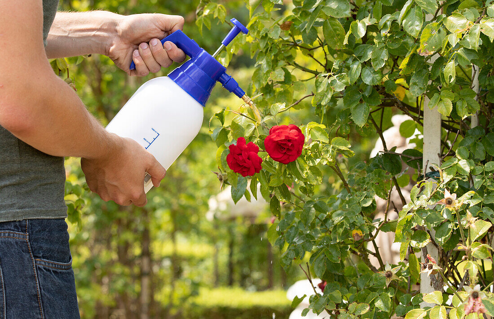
For my lab report, what is the width of the pressure spray bottle at column 176, row 101?
About 0.150 meters
Work out how long the pressure spray bottle at column 176, row 101 is.
About 0.318 meters
